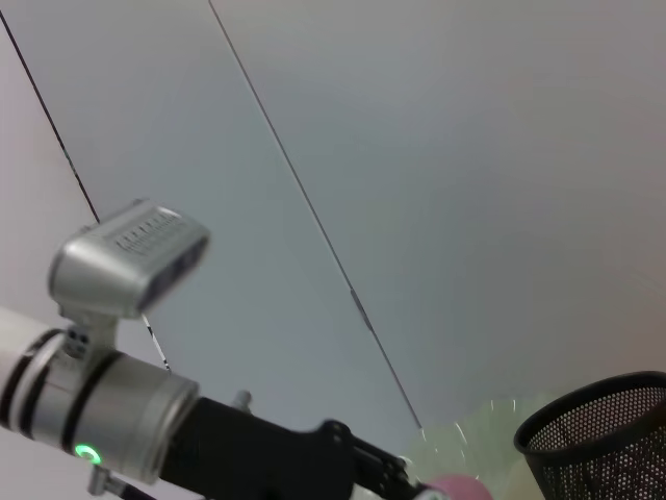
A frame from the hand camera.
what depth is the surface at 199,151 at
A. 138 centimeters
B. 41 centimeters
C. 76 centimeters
C.
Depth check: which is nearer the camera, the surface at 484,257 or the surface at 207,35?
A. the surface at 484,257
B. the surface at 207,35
A.
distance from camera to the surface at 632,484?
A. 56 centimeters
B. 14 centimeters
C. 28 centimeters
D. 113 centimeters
C.
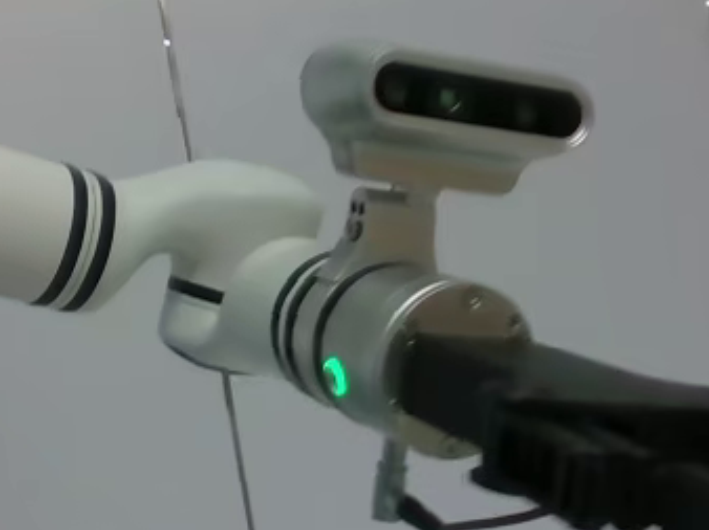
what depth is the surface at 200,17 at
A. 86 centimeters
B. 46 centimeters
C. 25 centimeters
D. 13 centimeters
A.
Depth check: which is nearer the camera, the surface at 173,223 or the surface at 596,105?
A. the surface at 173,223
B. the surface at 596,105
A.
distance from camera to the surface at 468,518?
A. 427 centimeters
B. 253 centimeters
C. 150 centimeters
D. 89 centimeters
D.
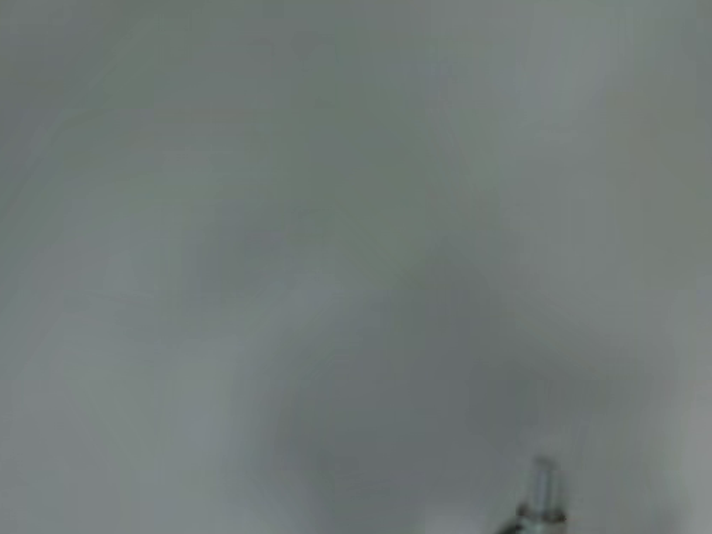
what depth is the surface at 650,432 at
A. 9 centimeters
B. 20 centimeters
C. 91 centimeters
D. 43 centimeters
B.
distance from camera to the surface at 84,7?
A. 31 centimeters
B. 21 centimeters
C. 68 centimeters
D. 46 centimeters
B.
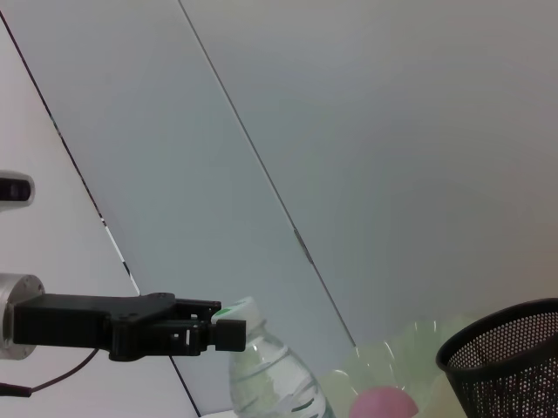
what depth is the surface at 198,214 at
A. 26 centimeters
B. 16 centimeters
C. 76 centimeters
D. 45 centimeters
C.
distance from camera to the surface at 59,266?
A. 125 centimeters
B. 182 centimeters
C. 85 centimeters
C.
